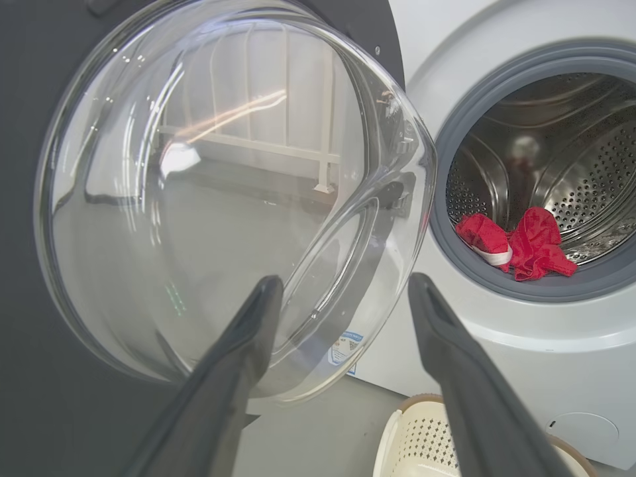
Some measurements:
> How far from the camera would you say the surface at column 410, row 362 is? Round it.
approx. 24 in
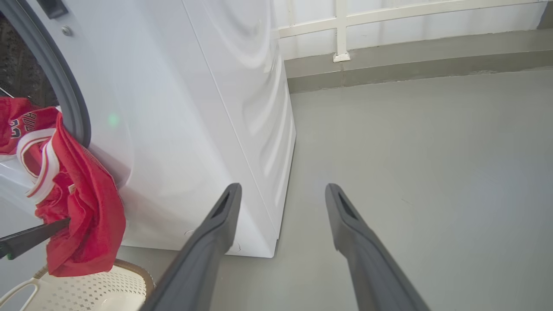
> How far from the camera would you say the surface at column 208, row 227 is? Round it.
approx. 3 in
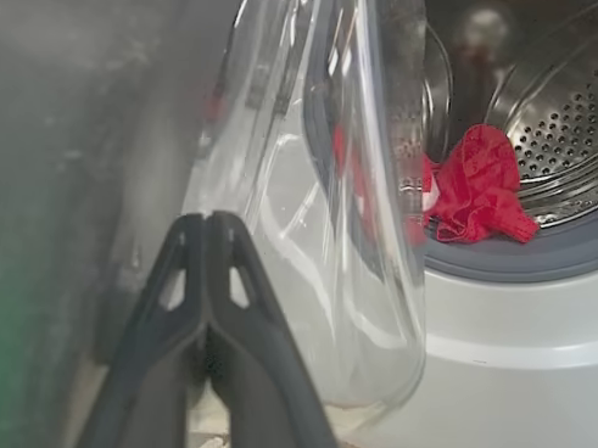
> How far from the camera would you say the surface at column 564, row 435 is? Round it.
approx. 24 in
